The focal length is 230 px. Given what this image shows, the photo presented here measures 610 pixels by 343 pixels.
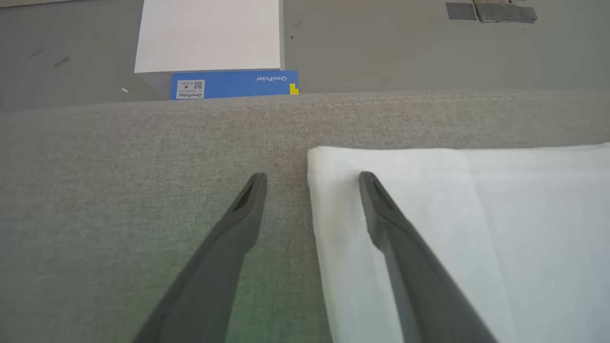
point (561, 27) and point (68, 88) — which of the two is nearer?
point (68, 88)

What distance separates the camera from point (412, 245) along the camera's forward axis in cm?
6.9

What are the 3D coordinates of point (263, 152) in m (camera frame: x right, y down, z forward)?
(-0.022, -0.006, 0.124)

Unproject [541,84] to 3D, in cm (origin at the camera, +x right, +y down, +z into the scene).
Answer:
(56.0, -18.6, 52.6)

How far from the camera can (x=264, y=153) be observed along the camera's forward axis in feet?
0.408

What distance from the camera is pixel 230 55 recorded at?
0.351 m

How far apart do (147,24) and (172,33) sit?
0.158 feet

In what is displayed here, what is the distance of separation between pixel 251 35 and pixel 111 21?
0.424 metres

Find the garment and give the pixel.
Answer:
(500, 214)

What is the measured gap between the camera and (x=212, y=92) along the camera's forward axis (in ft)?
1.152

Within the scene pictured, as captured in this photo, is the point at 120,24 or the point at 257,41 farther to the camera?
the point at 120,24

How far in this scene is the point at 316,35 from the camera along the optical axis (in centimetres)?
53.8

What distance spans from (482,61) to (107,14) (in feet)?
2.906

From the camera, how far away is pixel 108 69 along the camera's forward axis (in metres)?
0.501

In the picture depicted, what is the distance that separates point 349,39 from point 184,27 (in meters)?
0.350

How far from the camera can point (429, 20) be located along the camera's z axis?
547mm

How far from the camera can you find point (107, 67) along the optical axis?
1.644ft

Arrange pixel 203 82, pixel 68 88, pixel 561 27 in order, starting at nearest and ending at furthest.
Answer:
pixel 203 82 → pixel 68 88 → pixel 561 27
